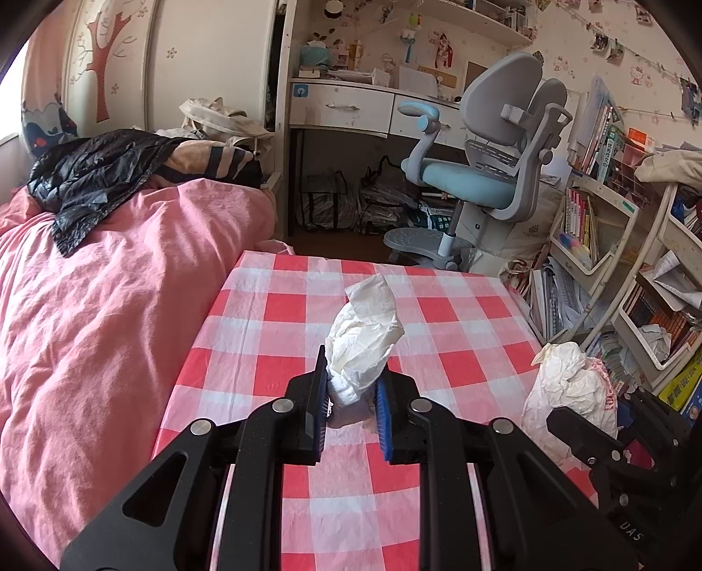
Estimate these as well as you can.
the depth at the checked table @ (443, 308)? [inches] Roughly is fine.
I'd say 16 in.
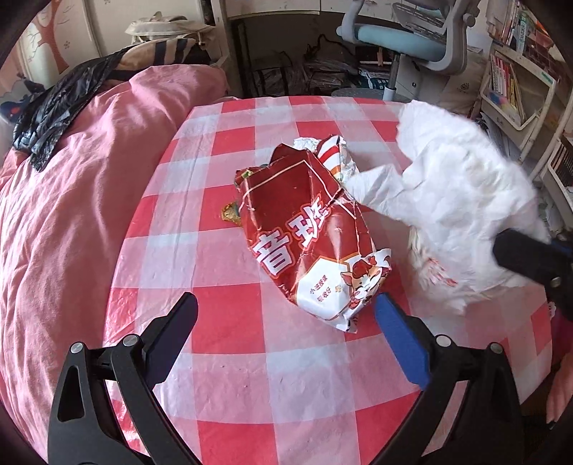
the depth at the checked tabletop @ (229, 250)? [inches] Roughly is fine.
I'd say 7 in.
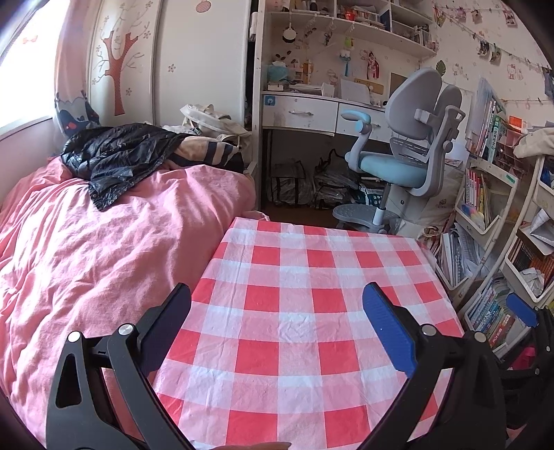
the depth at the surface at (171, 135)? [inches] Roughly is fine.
I'd say 27 in.
